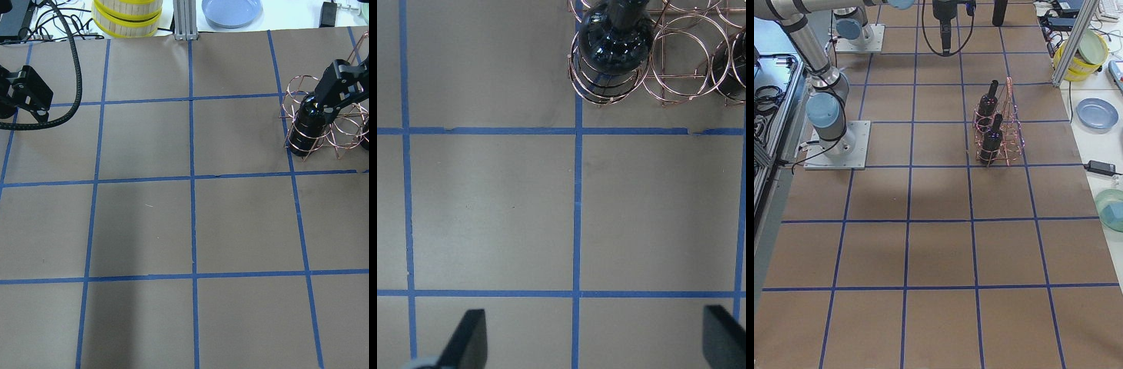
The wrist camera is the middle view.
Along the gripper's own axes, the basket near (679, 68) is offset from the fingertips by 14.6 cm to the right, 18.1 cm up and 36.1 cm forward.
